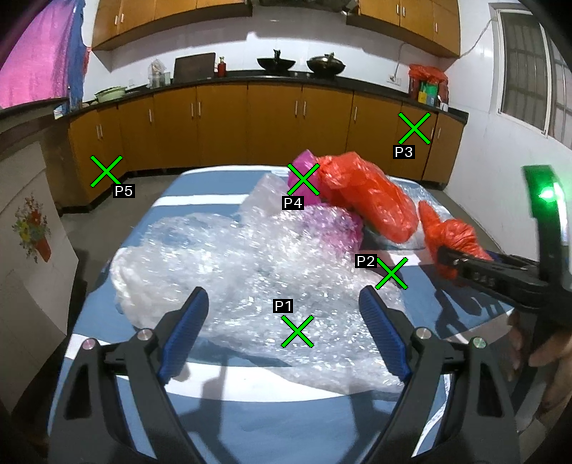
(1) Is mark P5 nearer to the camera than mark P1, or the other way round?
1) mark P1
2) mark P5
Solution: 1) mark P1
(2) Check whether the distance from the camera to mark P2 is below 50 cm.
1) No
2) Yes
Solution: 2) Yes
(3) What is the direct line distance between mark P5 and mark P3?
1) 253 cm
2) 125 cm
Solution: 1) 253 cm
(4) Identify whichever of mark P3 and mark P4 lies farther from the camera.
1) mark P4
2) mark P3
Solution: 2) mark P3
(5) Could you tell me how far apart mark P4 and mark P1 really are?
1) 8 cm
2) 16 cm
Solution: 2) 16 cm
